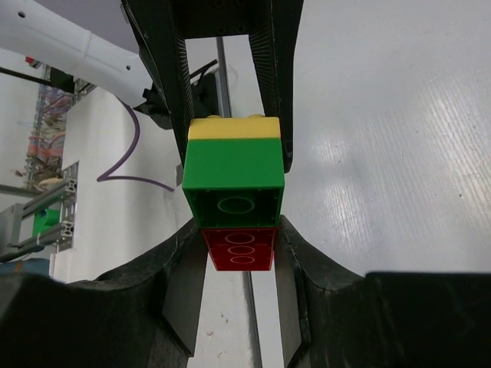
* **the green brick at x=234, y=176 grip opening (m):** 0.031
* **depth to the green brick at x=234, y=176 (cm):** 9.3
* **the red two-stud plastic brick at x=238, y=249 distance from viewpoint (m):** 0.142
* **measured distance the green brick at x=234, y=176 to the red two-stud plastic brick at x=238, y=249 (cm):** 5.9
